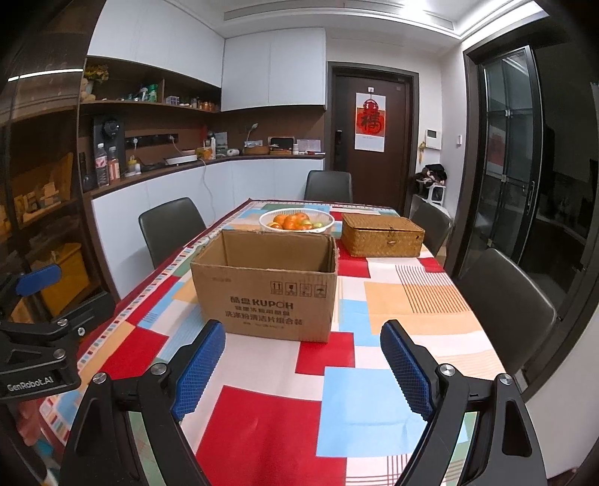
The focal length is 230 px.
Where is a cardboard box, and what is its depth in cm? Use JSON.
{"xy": [264, 295], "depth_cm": 34.9}
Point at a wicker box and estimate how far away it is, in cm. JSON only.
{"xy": [382, 235], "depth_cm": 67.0}
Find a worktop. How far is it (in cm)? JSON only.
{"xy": [337, 407], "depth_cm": 27.7}
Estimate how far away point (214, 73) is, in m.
1.55
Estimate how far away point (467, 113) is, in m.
1.30
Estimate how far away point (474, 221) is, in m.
1.58
